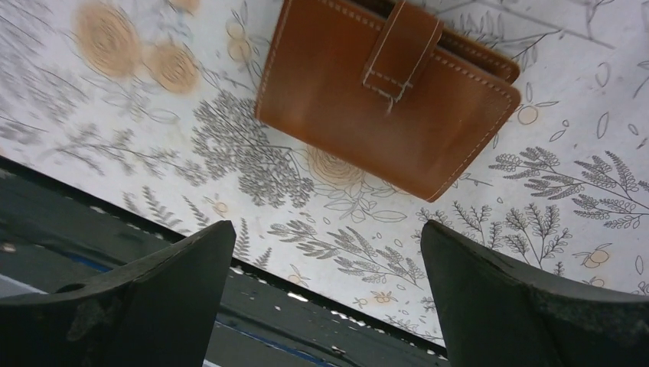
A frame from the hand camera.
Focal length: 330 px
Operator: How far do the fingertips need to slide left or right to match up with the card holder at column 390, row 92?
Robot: 2.7 centimetres right
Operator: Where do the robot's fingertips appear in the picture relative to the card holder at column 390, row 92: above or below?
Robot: below
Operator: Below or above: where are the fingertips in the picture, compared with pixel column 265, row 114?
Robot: below
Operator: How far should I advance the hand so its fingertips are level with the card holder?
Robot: 3.8 centimetres
